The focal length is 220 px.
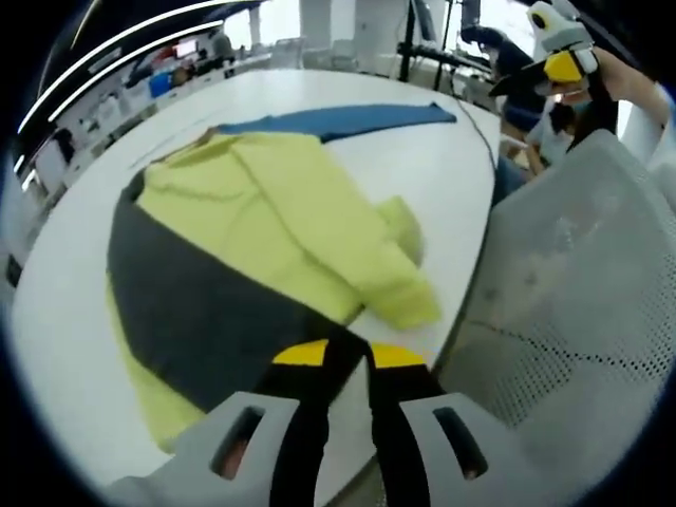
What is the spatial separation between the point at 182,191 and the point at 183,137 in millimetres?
232

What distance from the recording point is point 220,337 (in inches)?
4.46

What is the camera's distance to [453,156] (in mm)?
259

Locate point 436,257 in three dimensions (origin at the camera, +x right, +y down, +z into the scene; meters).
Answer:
(0.068, 0.007, 0.161)

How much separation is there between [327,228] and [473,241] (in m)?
0.12

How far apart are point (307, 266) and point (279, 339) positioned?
0.05 m

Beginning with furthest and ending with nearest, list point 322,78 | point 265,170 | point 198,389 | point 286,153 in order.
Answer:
point 322,78, point 286,153, point 265,170, point 198,389

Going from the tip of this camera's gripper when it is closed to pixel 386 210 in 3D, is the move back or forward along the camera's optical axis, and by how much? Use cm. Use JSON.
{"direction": "forward", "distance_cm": 2.4}

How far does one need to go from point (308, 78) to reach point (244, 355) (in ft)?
2.44

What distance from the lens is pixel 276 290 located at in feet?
0.45

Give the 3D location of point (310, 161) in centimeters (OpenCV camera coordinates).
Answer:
(-3.9, -9.0, 21.7)

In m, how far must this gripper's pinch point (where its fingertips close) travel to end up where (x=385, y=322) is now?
0.03

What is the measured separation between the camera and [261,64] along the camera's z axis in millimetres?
1894

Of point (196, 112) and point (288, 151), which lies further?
point (196, 112)

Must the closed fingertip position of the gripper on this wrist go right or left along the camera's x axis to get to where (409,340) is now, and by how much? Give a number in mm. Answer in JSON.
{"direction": "right", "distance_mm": 40}

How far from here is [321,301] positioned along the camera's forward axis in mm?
134

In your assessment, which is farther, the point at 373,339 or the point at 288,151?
the point at 288,151

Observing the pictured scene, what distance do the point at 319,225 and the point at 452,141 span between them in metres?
0.27

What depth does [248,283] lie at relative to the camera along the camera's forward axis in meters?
0.14

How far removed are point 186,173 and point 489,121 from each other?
61.6 centimetres

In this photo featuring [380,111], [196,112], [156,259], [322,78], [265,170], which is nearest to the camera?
[156,259]

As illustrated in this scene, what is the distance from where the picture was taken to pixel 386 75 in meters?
3.55

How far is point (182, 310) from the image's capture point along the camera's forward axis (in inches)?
4.75

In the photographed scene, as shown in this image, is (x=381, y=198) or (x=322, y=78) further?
(x=322, y=78)

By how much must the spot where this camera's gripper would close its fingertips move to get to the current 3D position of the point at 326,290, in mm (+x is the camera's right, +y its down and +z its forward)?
(-10, -24, 14)

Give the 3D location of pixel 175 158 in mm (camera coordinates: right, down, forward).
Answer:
(-254, -132, 239)

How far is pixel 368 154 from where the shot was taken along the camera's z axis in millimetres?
245
